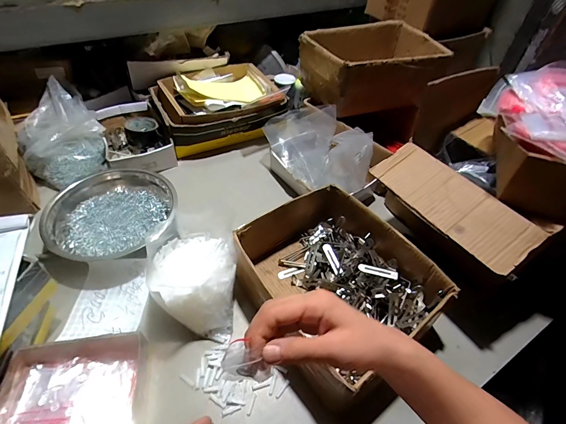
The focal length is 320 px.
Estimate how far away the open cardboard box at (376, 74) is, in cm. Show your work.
Endpoints: (301, 73), (453, 54)
Actual span ~ 42.1 cm
Span in pixels = sqrt((453 - 301)**2 + (73 - 54)**2) = 153 px
Distance = focal length * actual span / span in pixels = 320 * 42.1 / 153 = 88.1 cm
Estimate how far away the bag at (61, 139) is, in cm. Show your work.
Endpoints: (80, 97), (33, 174)
Actual span ~ 22.0 cm
Span in pixels = sqrt((80 - 33)**2 + (174 - 97)**2) = 90 px
Distance = focal length * actual span / span in pixels = 320 * 22.0 / 90 = 78.2 cm
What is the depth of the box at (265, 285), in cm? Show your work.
Endpoints: (234, 234), (381, 381)
Actual span ~ 37.8 cm
Span in pixels = sqrt((381 - 234)**2 + (381 - 234)**2) = 208 px
Distance = focal length * actual span / span in pixels = 320 * 37.8 / 208 = 58.2 cm
